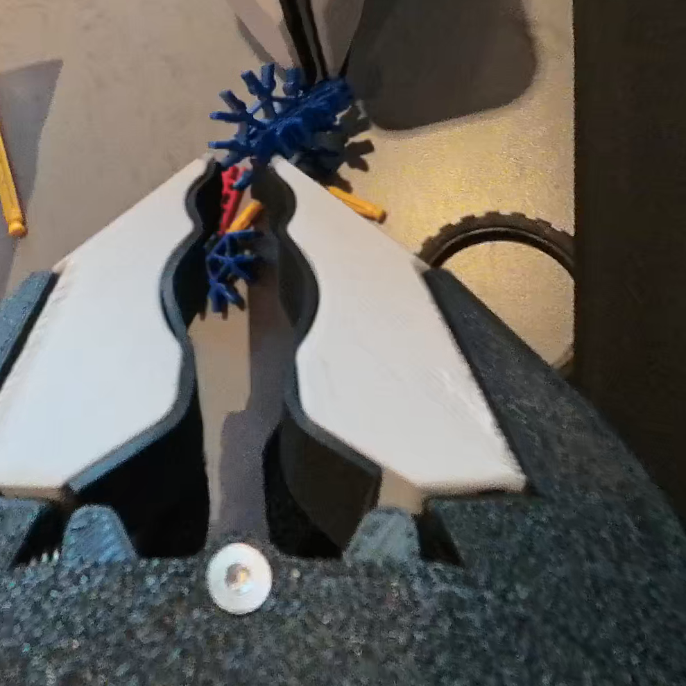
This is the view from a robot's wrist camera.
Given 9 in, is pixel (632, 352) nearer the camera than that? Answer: yes
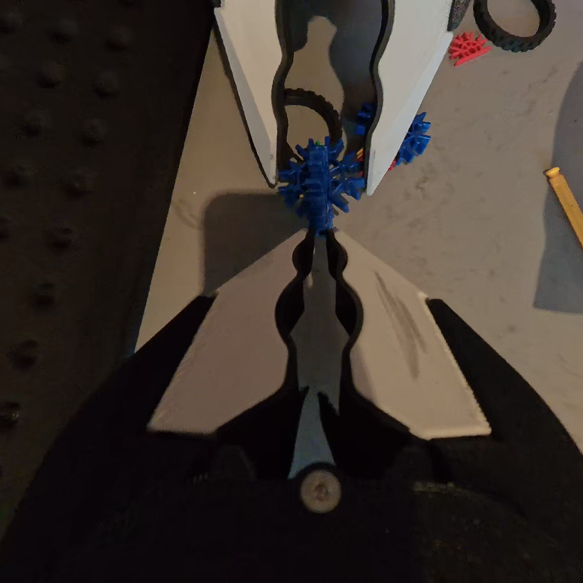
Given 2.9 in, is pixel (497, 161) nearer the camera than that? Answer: no
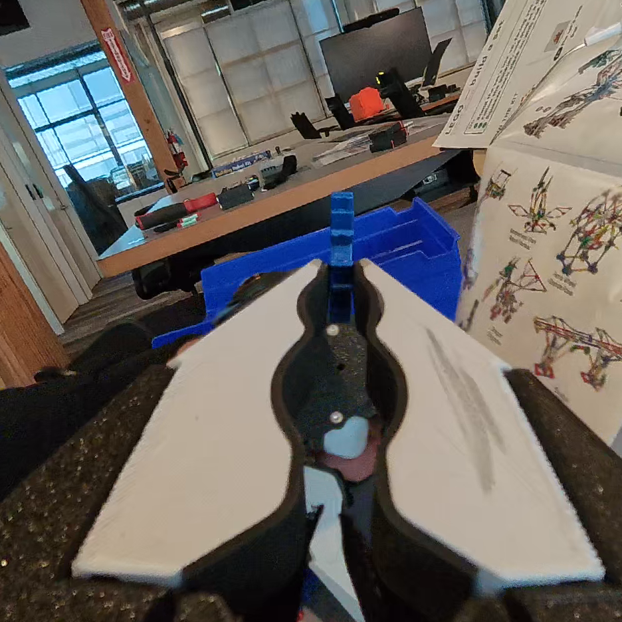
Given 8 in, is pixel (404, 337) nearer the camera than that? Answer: yes
